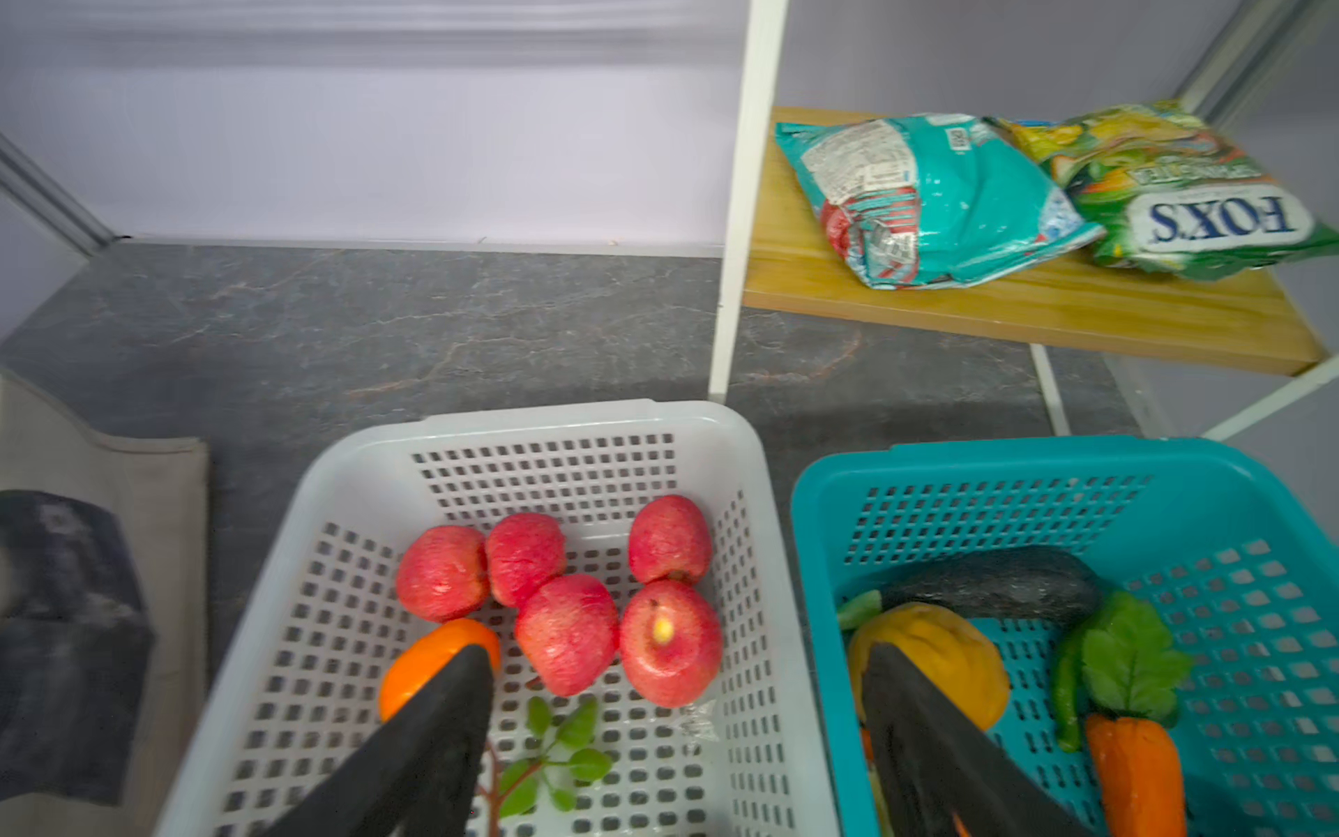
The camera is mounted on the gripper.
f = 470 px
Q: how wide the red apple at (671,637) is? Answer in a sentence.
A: I'd put it at 59 mm.
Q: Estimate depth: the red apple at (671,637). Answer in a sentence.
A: It's 261 mm away.
